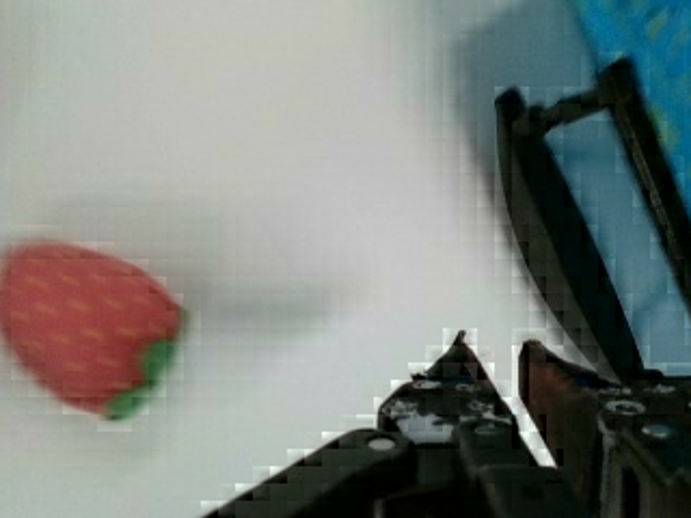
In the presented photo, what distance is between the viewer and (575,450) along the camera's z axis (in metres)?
0.143

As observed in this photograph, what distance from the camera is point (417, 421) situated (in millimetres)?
119

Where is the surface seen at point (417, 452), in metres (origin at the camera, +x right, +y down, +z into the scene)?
(0.012, 0.031, 0.108)

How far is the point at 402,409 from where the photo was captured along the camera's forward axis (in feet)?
0.420

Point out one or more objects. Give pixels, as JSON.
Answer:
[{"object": "strawberry", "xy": [85, 324]}]

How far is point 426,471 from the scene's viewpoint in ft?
0.339

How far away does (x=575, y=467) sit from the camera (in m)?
0.146

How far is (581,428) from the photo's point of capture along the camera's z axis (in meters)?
0.139

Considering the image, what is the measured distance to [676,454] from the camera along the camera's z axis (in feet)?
0.351

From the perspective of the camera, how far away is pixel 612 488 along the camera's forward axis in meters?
0.125

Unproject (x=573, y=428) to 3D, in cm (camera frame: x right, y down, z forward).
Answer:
(4.9, 3.7, 14.5)
